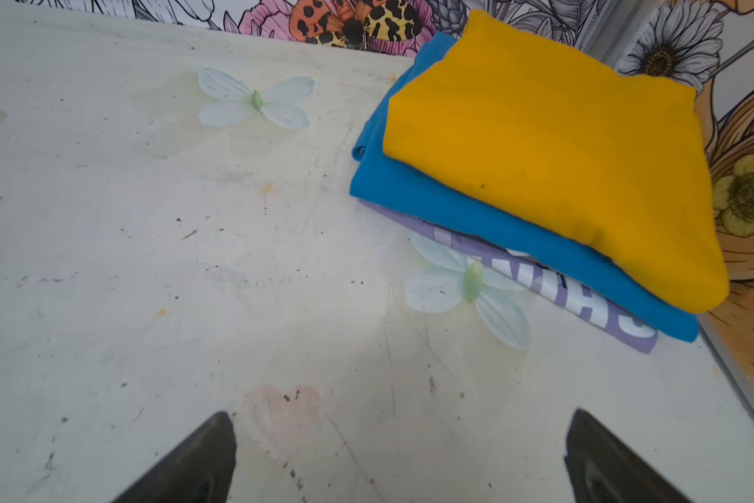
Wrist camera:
Estimate how much forward motion is left before the fingertips come level with the yellow shirt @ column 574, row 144. Measure in millimetres. Return JSON.
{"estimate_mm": 129}
Which way is the yellow shirt, left or right of the gripper jaws? Return JSON.
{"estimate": "right"}
Gripper-frame vertical error to the yellow shirt in millimetres? Return JSON. Use signs: + is up.
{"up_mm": 47}
